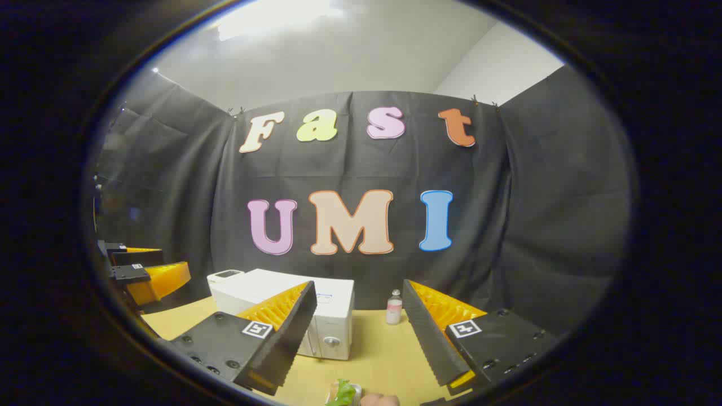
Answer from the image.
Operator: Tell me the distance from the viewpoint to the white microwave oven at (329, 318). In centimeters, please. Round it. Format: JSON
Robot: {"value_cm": 34}
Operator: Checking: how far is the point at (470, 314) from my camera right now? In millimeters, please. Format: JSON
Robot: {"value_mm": 77}
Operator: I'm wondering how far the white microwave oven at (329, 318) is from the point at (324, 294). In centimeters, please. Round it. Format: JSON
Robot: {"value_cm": 14}
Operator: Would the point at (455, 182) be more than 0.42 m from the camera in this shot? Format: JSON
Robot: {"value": true}
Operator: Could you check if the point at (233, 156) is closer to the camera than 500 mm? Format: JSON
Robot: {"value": false}
